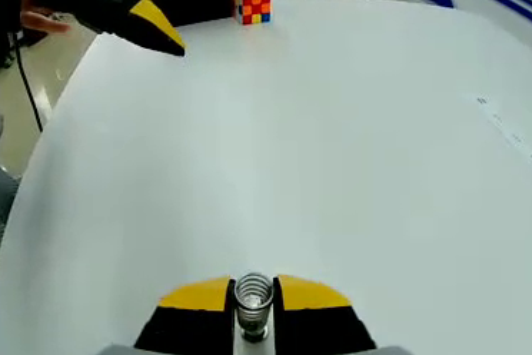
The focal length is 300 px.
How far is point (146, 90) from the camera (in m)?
0.359
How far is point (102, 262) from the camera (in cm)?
18.8
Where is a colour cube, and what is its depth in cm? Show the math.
Location: (252, 3)
Edges: (233, 6), (271, 6)
Span in pixels = 271 − 233 = 38 px
Physical span ≈ 6.8 cm
Depth = focal length × physical span ÷ span in pixels = 300 × 6.8 ÷ 38 = 53.7 cm
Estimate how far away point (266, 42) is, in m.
0.462
